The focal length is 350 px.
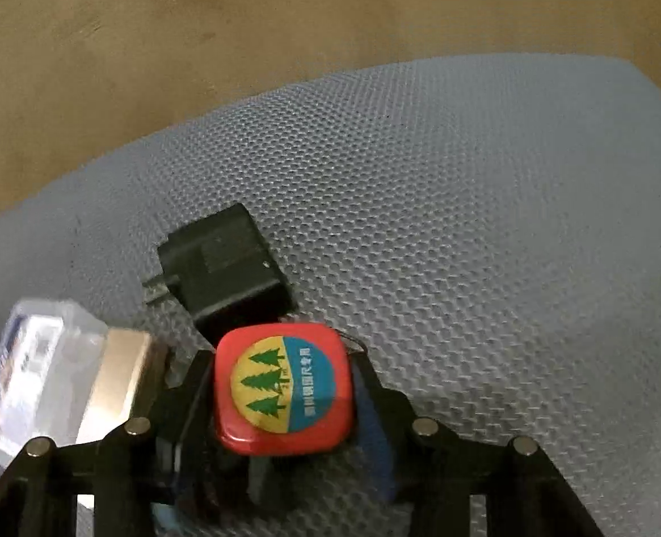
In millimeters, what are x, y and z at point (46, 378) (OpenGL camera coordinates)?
(-123, -51, -108)

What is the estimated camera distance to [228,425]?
3.48 inches

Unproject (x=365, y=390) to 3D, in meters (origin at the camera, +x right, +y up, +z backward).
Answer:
(0.010, -0.034, -0.093)

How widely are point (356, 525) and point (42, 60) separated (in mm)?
356

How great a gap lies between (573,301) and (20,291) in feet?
1.142

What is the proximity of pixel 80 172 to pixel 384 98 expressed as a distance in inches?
10.49

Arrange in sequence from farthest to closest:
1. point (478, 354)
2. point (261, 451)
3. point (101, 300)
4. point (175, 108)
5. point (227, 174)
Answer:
point (175, 108), point (227, 174), point (101, 300), point (478, 354), point (261, 451)

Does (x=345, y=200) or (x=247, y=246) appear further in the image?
(x=345, y=200)

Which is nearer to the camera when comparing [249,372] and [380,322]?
[249,372]

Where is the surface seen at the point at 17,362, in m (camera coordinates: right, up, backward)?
(-0.151, -0.049, -0.113)

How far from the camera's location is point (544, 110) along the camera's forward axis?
204 millimetres

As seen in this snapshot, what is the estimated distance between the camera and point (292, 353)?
3.98 inches

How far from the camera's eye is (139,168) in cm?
22.5

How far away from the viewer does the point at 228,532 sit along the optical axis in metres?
0.102

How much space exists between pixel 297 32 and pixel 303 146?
0.105 metres

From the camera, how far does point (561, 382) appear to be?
0.118 metres

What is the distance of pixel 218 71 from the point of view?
0.231 m

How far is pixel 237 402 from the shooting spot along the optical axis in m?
0.091

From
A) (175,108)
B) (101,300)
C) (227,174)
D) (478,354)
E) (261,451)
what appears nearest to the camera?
(261,451)

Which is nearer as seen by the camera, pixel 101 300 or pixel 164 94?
pixel 101 300

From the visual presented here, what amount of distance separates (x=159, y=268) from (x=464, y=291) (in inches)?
6.15

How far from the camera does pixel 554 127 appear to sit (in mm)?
194

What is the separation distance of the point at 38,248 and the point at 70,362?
15.1 centimetres
